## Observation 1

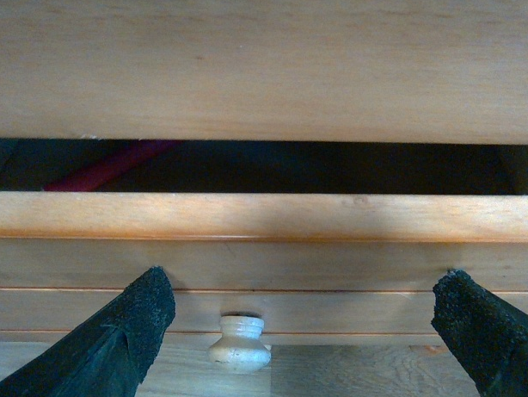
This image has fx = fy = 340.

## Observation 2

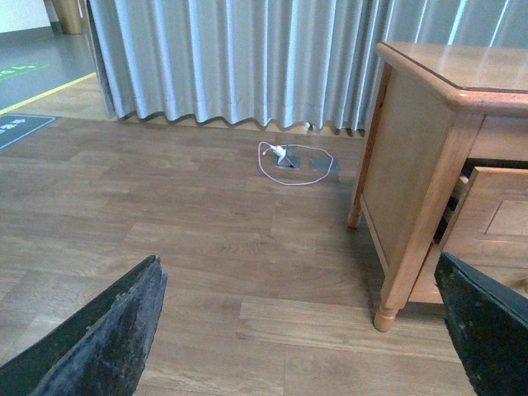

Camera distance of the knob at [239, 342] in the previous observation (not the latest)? 11.7 centimeters
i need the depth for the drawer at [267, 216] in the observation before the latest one 7.7 centimeters
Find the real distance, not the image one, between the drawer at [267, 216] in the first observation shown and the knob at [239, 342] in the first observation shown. 6.1 centimeters
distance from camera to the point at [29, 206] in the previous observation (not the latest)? 8.1 centimeters
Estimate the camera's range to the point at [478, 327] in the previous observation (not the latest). 7.9 centimeters
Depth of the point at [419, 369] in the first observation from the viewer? 43.4 centimeters
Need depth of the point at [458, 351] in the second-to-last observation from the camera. 8.6 centimeters
